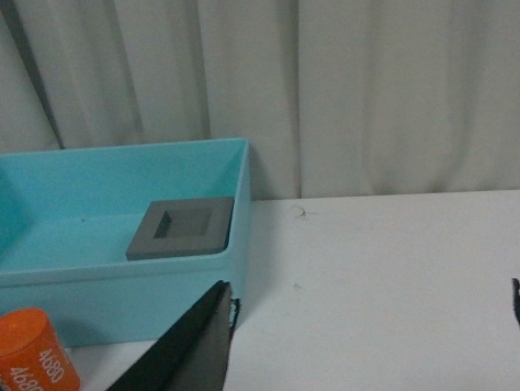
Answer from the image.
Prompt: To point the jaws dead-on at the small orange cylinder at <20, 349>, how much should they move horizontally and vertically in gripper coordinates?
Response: 227 millimetres left / 189 millimetres down

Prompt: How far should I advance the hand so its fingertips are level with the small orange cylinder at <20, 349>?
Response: 136 millimetres

